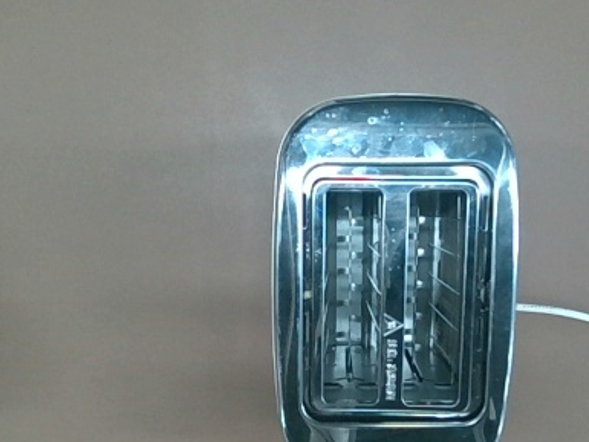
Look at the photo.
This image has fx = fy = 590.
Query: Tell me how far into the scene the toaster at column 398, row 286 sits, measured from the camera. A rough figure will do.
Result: 37 centimeters
